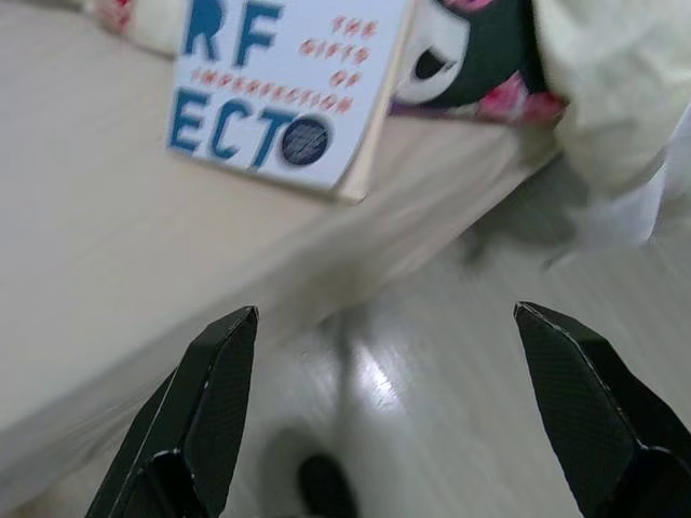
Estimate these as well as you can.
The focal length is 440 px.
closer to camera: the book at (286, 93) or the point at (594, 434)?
the point at (594, 434)

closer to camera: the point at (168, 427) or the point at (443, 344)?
the point at (168, 427)

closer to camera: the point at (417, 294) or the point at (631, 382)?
the point at (631, 382)

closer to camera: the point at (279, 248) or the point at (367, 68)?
the point at (367, 68)

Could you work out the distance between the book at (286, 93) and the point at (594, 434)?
207 mm

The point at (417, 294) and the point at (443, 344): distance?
85 mm

